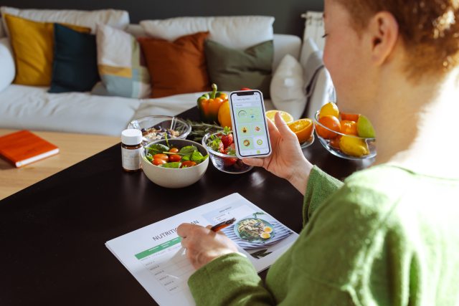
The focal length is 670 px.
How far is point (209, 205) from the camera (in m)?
2.45
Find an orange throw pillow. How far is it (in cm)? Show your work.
Location: (176, 64)
Edges: (144, 55), (206, 72)
Apparent size = √((206 - 144)² + (72 - 55)²) = 64 px
Actual size ≈ 40.6 cm
Distance = focal length × actual size / apparent size = 670 × 40.6 / 64 = 425.0 cm
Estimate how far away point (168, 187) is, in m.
2.50
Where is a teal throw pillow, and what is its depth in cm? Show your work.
Location: (73, 61)
Edges: (72, 29), (74, 91)
Apparent size = √((74 - 72)² + (91 - 29)²) = 62 px
Actual size ≈ 39.0 cm
Distance = focal length × actual size / apparent size = 670 × 39.0 / 62 = 421.5 cm
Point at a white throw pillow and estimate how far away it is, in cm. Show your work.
Location: (216, 27)
Edges: (143, 27), (272, 30)
Apparent size = √((272 - 143)² + (30 - 27)²) = 129 px
Actual size ≈ 83.5 cm
Distance = focal length × actual size / apparent size = 670 × 83.5 / 129 = 433.7 cm
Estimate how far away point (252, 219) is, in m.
2.40
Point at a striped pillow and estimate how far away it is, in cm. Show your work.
Location: (120, 64)
Edges: (105, 25), (132, 97)
Apparent size = √((132 - 105)² + (97 - 25)²) = 77 px
Actual size ≈ 48.3 cm
Distance = focal length × actual size / apparent size = 670 × 48.3 / 77 = 420.3 cm
